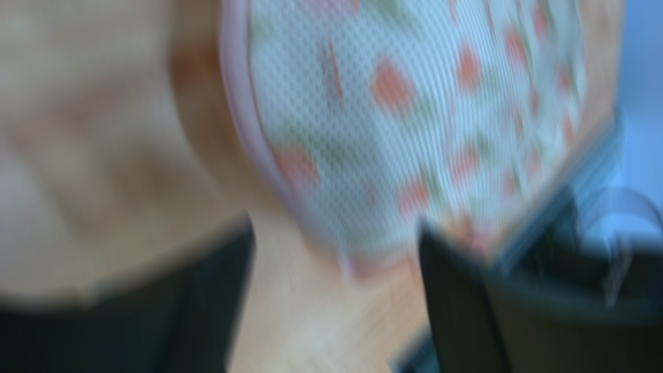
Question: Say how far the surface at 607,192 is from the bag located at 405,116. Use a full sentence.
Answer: The vector from the surface at 607,192 to the bag located at 405,116 has a length of 617 mm.

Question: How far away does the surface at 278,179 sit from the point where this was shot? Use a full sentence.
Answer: The camera is separated from the surface at 278,179 by 128 mm.

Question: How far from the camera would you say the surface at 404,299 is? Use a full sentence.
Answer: By my estimate, the surface at 404,299 is 270 mm from the camera.

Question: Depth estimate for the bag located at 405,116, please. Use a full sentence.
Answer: The distance from the camera to the bag located at 405,116 is 141 mm.

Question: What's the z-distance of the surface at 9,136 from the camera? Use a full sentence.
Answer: The surface at 9,136 lies at roughly 110 mm from the camera.

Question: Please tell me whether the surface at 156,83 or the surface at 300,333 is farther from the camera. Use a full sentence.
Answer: Of the surface at 156,83 and the surface at 300,333, the more distant from the viewpoint is the surface at 300,333.

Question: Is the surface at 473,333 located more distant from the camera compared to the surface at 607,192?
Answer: No

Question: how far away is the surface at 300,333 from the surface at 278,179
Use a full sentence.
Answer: The distance from the surface at 278,179 to the surface at 300,333 is 123 mm.

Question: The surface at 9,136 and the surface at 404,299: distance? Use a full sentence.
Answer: The surface at 9,136 and the surface at 404,299 sit about 251 mm from each other.

